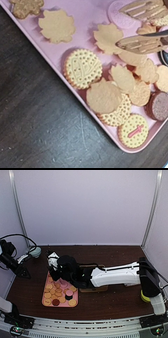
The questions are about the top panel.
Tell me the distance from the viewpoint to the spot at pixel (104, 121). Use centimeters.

24.0 centimeters

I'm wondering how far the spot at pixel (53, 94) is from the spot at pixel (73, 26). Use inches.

3.3 inches

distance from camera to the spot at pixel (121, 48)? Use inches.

9.5 inches

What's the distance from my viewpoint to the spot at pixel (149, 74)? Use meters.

0.258 meters

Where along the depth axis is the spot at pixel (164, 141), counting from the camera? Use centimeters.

29.4 centimeters

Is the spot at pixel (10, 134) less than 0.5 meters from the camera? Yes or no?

yes

